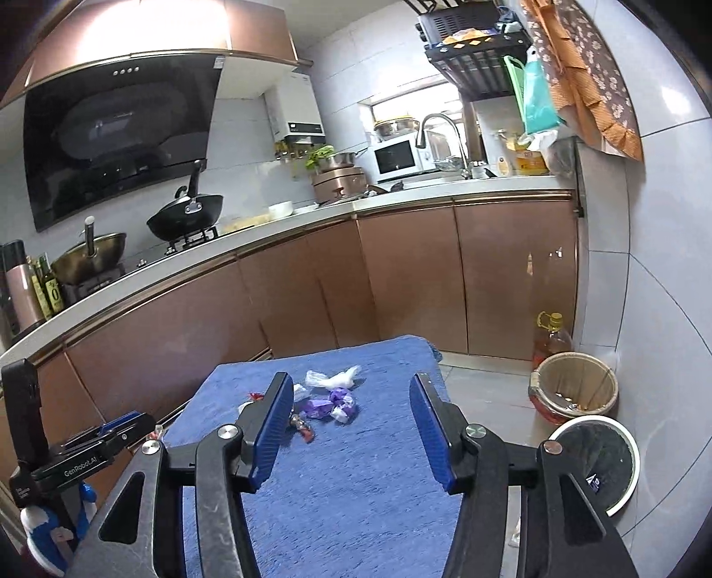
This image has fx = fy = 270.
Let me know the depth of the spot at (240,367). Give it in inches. 28 inches, roughly.
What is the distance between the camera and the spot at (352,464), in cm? Somewhere near 35 centimetres.
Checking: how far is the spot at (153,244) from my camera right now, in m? Roughly 0.97 metres.
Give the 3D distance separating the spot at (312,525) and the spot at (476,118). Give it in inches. Roughly 65 inches in a straight line.
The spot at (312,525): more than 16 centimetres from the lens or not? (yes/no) Yes.
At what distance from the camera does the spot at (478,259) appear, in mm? Roughly 923 millimetres from the viewpoint.
